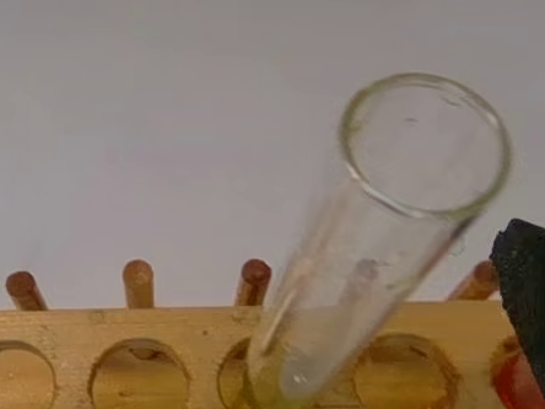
dist the wooden rack seen at (85, 394) to point (532, 326)? Roughly is fine. 0.10 m
Please report the distance between the lens and point (184, 216). Roughly is fine. 0.30 m
How far away from the viewer does the wooden rack seen at (85, 394) sit? Roughly is fine. 0.17 m
What's the depth of point (15, 326) in this frame? Roughly is fine. 0.18 m
Does point (544, 106) fall at a range of less than 0.16 m from the camera? No
What's the camera depth reading for point (532, 326)? Roughly is fine. 0.12 m
What's the distance between point (184, 216) and point (544, 106)? Roughly is fine. 0.15 m
Determine whether point (125, 358) is located at a distance greater than 0.3 m from the camera. No
